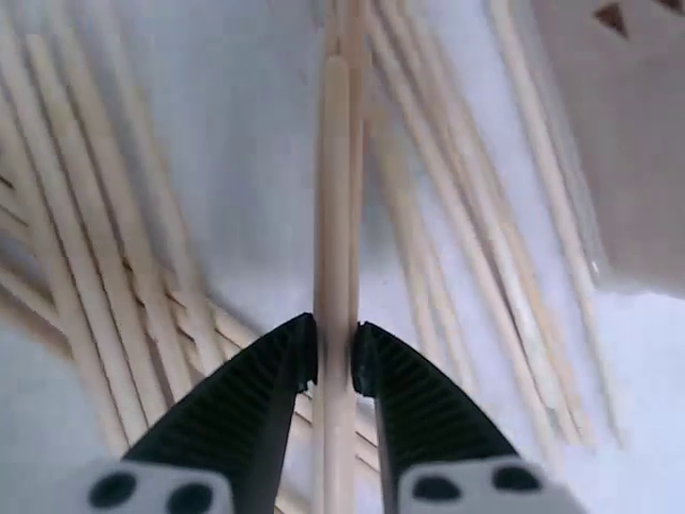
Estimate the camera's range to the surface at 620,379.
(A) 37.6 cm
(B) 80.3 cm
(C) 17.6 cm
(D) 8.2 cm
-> (C)
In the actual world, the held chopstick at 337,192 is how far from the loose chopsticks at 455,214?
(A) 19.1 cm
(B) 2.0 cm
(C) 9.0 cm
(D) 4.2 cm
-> (D)
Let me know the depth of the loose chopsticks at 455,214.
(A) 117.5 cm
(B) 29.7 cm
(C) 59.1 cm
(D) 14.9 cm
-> (D)
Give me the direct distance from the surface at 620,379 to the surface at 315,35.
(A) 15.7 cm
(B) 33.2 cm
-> (A)
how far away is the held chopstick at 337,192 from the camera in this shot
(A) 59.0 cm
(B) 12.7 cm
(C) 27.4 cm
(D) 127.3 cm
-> (B)
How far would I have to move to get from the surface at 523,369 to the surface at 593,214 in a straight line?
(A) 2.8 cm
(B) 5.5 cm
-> (B)
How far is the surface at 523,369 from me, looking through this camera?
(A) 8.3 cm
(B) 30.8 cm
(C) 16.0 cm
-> (C)
